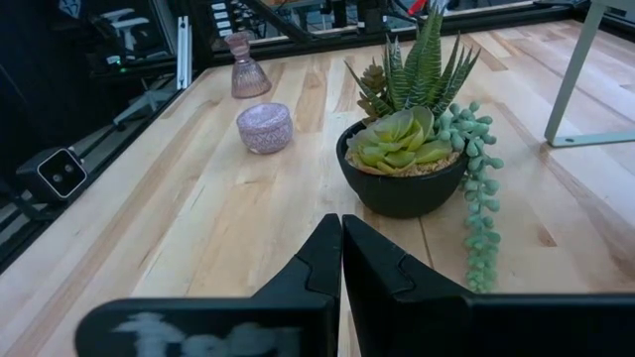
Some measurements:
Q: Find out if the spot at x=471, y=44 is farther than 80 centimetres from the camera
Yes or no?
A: no
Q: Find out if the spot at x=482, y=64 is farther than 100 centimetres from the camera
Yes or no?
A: no
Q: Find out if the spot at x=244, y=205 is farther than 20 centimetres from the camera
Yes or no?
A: yes
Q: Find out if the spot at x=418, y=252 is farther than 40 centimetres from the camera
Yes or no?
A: no
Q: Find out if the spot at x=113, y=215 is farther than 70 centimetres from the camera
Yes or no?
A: no
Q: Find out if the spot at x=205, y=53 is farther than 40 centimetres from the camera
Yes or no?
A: yes
